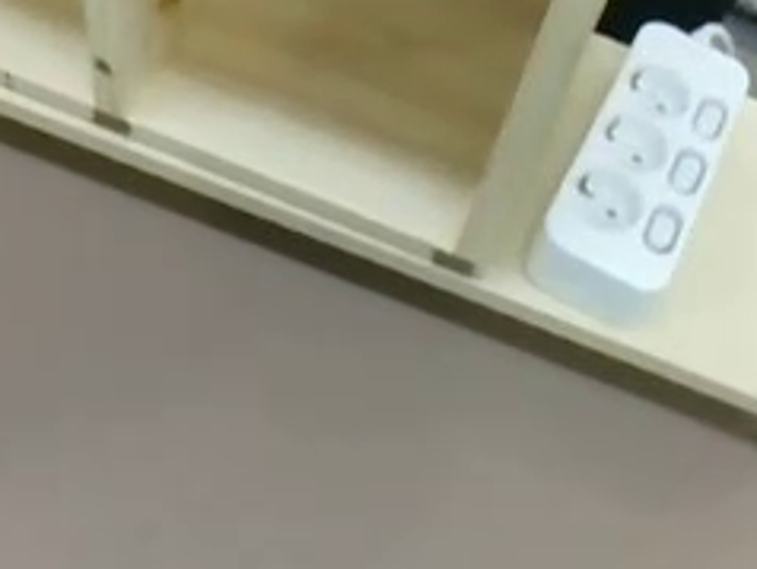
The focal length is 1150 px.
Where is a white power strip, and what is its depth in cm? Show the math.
Position in the image: (640, 182)
Edges: (585, 138), (704, 197)
Size in pixels = sqrt((704 - 585)^2 + (197 - 138)^2) = 133 px
Real size: about 7.0 cm
Distance from the camera = focal length * real size / size in pixels = 1150 * 7.0 / 133 = 60.5 cm
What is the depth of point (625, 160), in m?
0.591
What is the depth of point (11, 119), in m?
0.635
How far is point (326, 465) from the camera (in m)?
0.574
